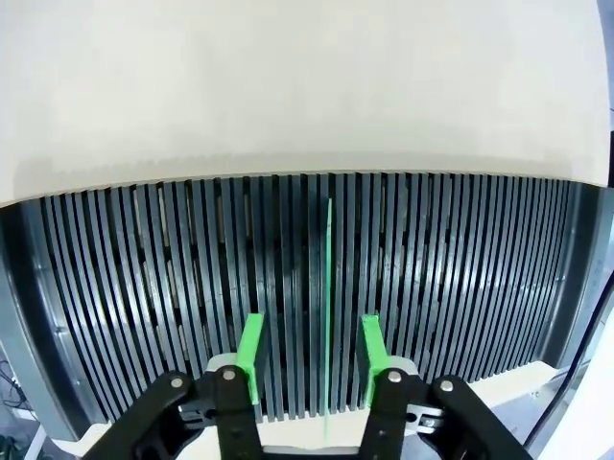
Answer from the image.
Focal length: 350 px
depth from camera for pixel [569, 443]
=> 444 mm
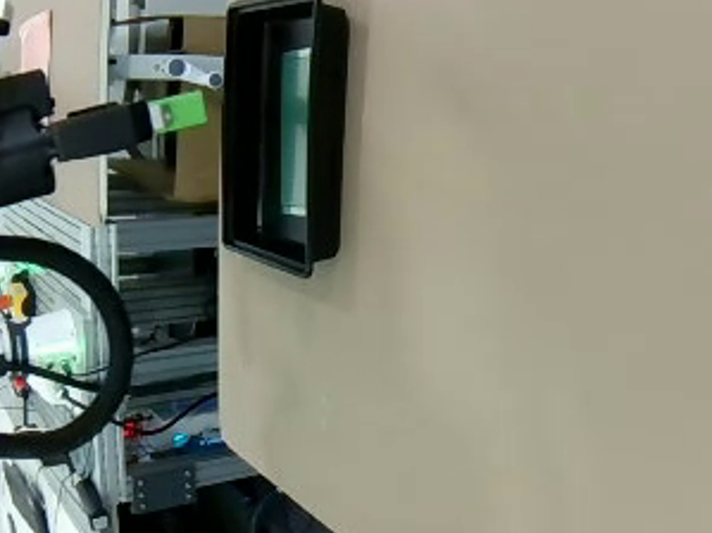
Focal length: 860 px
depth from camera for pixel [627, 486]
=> 378 mm
